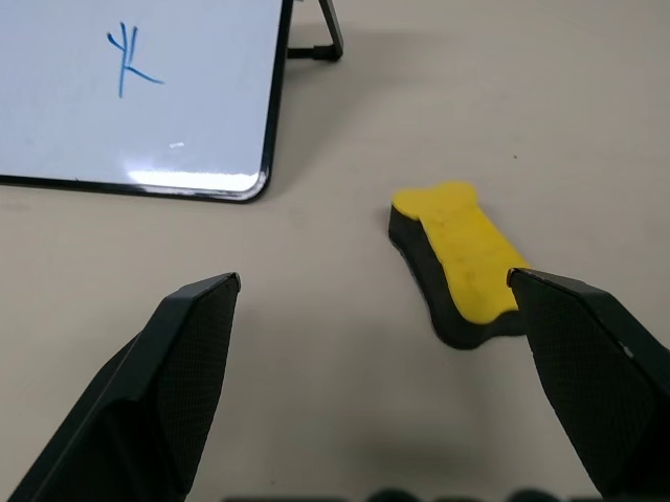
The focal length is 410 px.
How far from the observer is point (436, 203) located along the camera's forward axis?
181 millimetres

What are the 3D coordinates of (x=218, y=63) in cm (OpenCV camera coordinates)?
(-5.8, -9.8, 21.5)

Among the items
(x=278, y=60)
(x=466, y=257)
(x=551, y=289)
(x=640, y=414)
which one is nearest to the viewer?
(x=640, y=414)

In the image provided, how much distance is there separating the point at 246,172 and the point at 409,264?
0.304 feet

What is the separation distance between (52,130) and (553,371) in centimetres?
25.3

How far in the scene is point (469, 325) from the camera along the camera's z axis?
0.144 meters

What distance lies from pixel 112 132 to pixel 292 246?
118 millimetres

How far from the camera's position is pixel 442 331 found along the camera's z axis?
0.508 feet

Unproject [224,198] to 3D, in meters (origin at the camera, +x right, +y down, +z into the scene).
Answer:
(-0.052, -0.026, 0.206)

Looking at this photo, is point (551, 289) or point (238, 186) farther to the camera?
point (238, 186)

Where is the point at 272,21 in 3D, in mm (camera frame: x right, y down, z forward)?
(-30, -120, 214)

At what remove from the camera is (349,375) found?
0.140 metres

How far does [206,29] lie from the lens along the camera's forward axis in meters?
0.217

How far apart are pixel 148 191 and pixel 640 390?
0.691ft

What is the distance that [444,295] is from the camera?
0.156 m

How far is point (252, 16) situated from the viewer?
0.706 feet

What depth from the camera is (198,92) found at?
0.702ft

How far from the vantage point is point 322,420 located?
4.99 inches

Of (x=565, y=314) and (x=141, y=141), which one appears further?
(x=141, y=141)

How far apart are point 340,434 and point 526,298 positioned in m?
0.068

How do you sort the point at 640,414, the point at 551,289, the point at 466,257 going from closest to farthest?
1. the point at 640,414
2. the point at 551,289
3. the point at 466,257

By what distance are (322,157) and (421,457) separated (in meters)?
0.156
